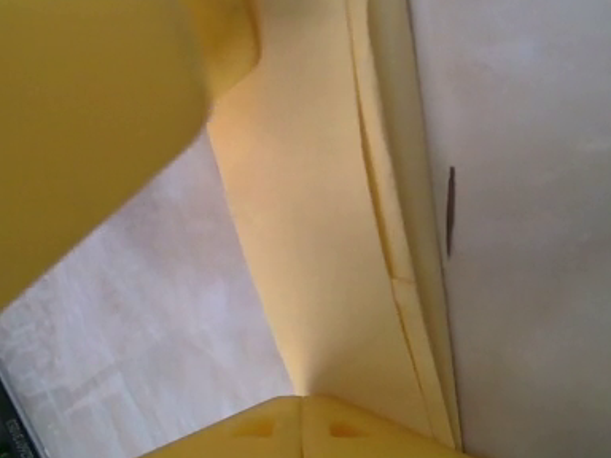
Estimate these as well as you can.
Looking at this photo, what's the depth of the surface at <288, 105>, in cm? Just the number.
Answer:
7.9
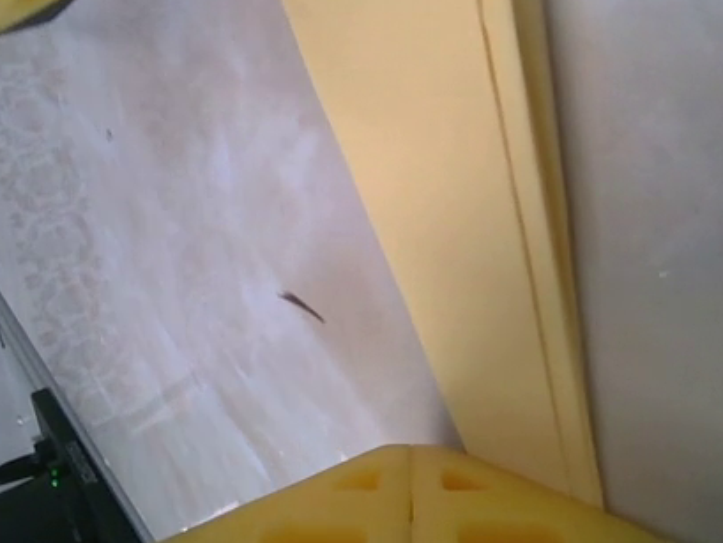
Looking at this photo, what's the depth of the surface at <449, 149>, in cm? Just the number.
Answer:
7.0
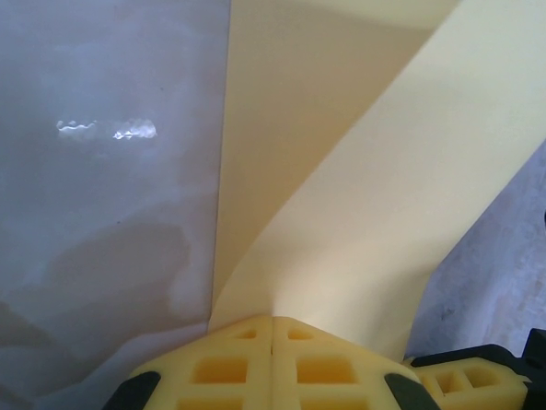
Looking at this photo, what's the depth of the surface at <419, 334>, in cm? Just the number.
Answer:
15.9
